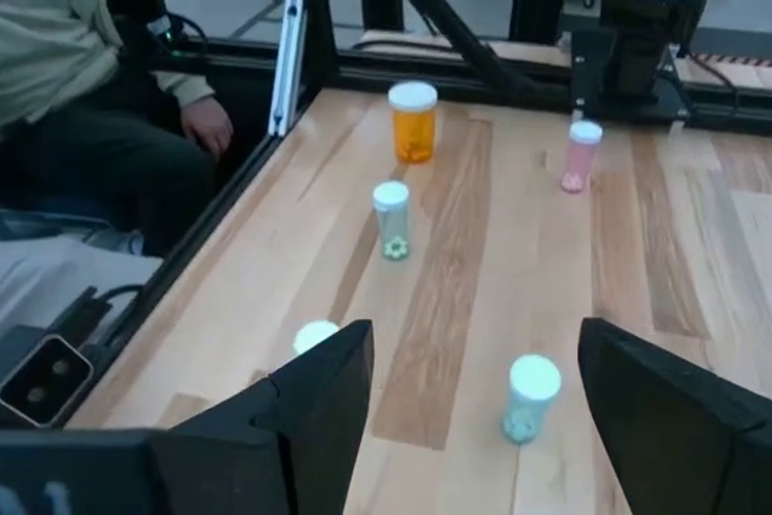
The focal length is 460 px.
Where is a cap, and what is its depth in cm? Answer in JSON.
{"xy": [411, 95], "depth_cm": 43.2}
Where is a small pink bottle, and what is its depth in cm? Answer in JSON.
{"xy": [586, 133], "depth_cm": 39.7}
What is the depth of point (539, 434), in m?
0.282
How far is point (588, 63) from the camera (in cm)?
56.2
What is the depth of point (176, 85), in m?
0.632
